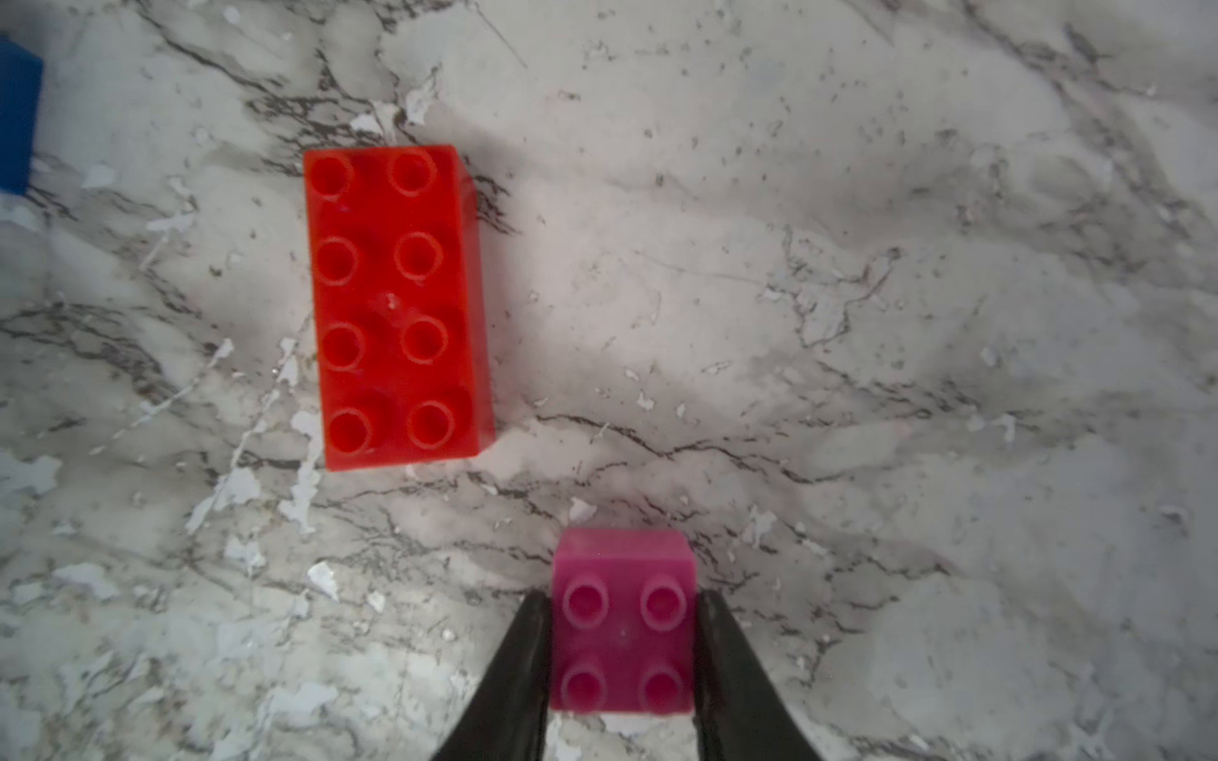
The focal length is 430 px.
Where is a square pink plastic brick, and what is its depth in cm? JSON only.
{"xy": [623, 574], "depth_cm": 8.6}
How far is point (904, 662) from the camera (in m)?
0.120
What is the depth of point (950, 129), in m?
0.124
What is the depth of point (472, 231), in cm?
10.2
